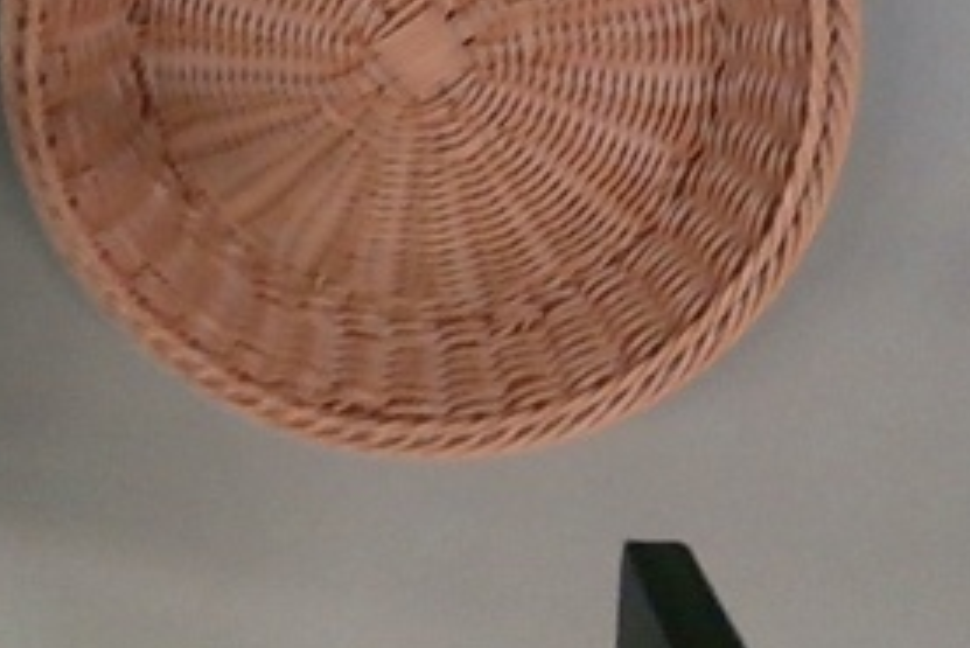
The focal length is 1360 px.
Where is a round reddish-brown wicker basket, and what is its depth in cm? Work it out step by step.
Location: (435, 5)
Opposite edges: (5, 43), (856, 43)
Size in the image = 856 - 5 = 851 px
True size ≈ 29.0 cm
Distance from the camera = focal length · true size / size in the image = 1360 · 29.0 / 851 = 46.3 cm
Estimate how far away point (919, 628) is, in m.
0.567
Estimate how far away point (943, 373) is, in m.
0.530
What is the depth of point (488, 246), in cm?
52.4
